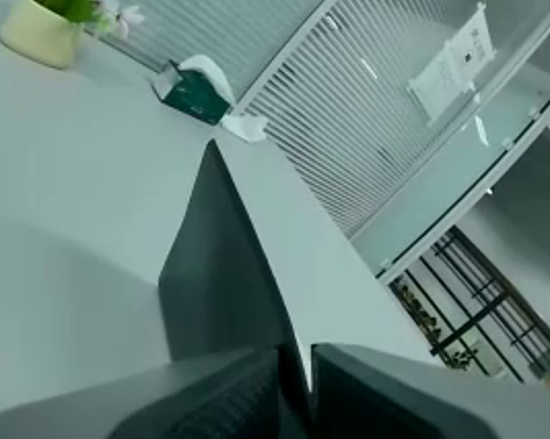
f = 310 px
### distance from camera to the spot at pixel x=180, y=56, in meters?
0.713 meters from the camera.

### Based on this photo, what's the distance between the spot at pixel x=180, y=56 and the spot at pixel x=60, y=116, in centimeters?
Estimated: 48.6 centimeters.

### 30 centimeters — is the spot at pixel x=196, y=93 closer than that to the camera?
no

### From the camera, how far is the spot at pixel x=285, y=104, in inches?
36.8 inches from the camera.

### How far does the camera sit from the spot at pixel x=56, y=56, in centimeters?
It's about 36.9 centimeters away.

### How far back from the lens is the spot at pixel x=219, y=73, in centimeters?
That's 59.6 centimeters.

